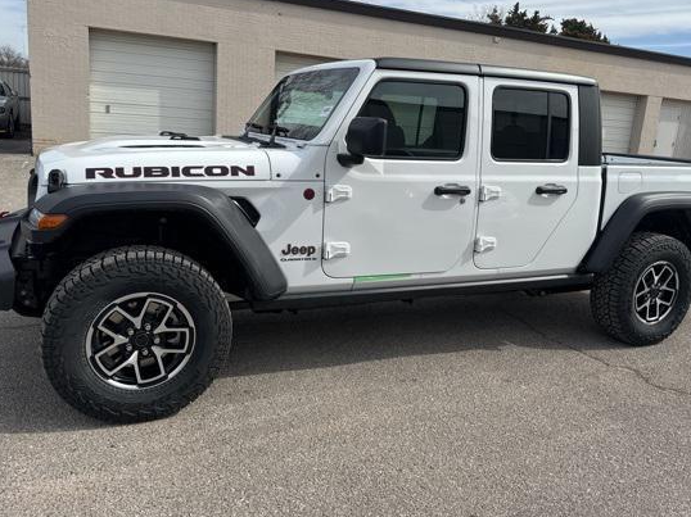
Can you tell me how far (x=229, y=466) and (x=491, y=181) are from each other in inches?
91.4

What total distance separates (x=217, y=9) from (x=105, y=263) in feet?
37.2

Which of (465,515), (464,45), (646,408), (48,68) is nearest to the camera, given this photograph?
(465,515)

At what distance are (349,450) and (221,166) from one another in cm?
161

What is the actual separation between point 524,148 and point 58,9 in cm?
1111

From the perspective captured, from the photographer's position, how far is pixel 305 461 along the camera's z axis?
2.96m

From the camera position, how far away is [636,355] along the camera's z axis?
14.6ft

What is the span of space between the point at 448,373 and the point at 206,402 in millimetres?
1536

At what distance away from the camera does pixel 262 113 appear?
456cm

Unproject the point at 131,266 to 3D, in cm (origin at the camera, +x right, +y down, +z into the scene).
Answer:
(-106, 4, 310)

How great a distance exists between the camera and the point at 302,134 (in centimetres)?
374

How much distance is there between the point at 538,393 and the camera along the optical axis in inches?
149

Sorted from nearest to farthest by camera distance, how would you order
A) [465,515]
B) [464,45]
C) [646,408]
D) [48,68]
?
[465,515]
[646,408]
[48,68]
[464,45]

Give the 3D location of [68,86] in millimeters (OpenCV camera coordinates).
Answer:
(-5495, -3422, 12314)

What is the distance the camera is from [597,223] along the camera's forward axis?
4388mm

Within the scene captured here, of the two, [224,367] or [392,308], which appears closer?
[224,367]

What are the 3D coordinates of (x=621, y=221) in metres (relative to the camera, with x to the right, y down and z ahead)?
(1.97, -0.27, 4.36)

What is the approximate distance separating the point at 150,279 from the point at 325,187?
3.50 feet

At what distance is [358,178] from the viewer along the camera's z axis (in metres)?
3.55

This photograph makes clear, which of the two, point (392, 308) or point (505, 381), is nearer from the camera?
point (505, 381)

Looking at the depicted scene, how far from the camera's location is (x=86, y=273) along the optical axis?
3.05 m

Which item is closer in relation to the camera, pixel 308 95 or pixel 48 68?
pixel 308 95

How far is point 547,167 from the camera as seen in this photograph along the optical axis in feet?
13.5
